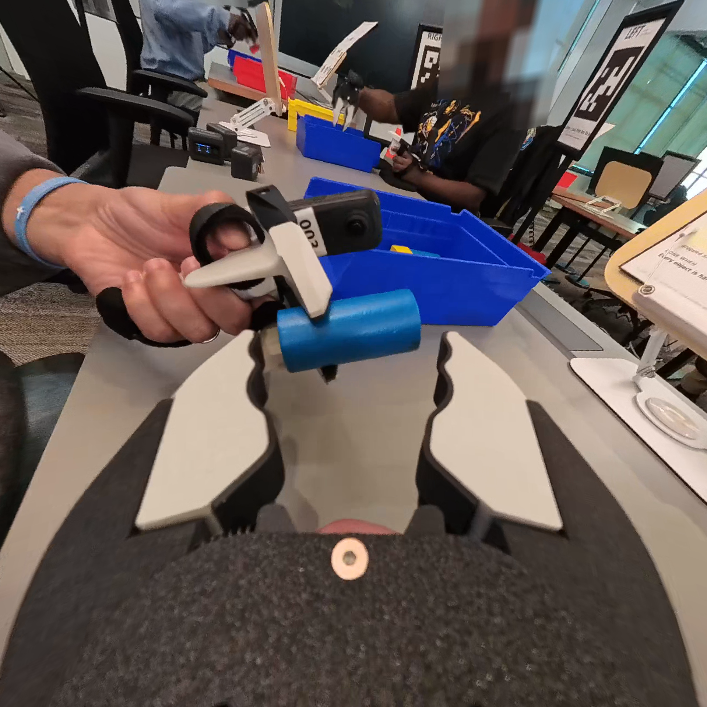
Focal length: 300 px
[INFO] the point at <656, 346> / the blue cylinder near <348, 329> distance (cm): 47.3
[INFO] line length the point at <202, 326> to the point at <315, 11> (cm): 387.1
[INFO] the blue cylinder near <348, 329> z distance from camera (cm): 12.7
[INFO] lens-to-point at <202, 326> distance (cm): 18.2
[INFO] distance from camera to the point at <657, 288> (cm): 32.3
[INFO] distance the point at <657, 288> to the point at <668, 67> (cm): 694.8
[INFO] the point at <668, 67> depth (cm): 421.5
